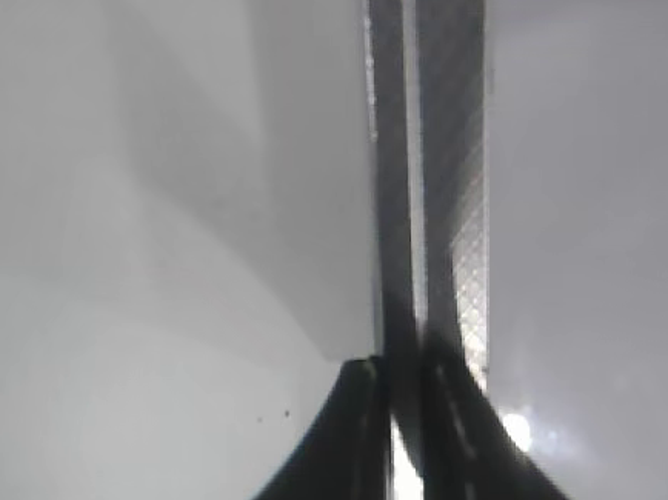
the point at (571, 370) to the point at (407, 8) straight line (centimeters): 7
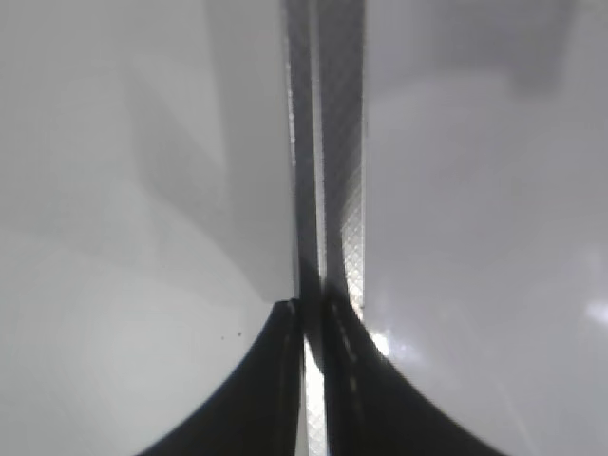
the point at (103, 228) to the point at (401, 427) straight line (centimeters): 8
